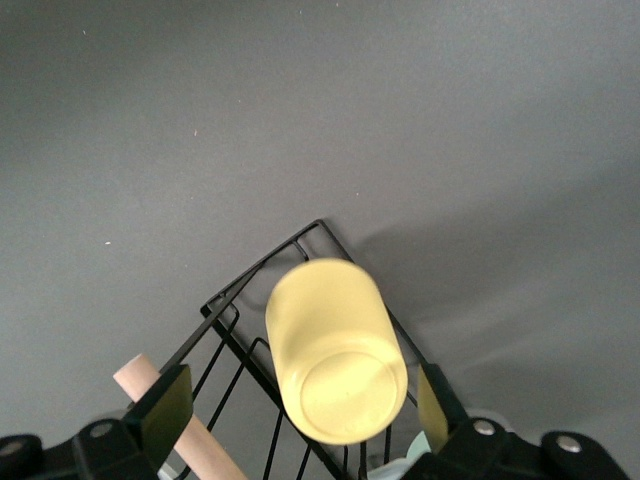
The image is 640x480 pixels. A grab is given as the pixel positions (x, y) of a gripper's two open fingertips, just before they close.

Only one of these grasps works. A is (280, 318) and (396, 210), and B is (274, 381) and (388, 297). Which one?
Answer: B

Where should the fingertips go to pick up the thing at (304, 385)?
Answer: [[277, 389], [392, 298]]

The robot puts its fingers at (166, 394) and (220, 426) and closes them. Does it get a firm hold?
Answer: No

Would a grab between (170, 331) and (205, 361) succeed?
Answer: Yes

